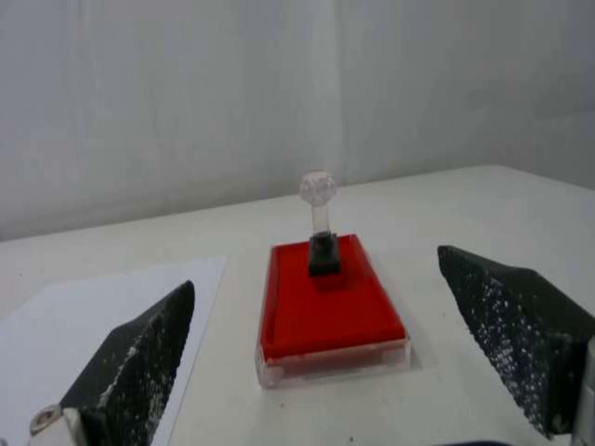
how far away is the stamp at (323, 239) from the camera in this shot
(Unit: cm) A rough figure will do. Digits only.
25
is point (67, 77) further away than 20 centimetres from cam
yes
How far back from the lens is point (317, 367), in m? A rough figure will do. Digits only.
0.18
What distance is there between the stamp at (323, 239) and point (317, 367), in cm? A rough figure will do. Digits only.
9
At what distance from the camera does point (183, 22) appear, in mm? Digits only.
474
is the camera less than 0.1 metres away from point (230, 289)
no
